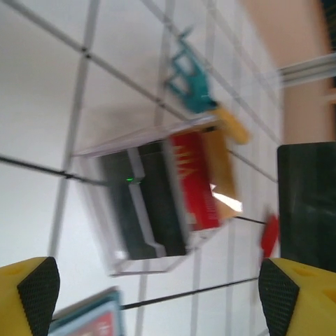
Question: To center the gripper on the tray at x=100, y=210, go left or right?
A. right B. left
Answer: B. left

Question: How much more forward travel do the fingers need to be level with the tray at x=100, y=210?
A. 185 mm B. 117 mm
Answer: B. 117 mm

